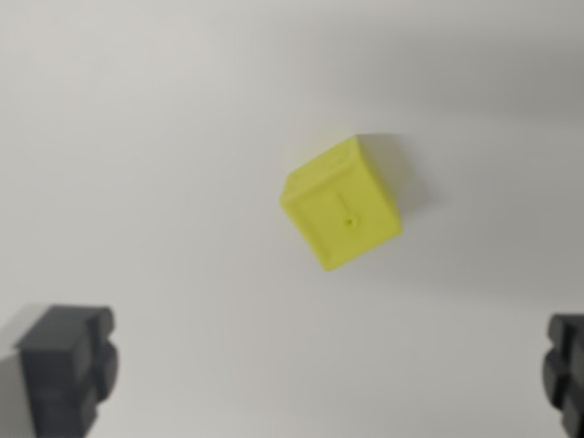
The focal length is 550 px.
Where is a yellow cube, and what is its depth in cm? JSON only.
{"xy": [338, 202], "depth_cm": 31.3}
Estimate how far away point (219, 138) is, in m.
0.353
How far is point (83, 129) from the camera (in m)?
0.351
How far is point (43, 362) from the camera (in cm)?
8.7
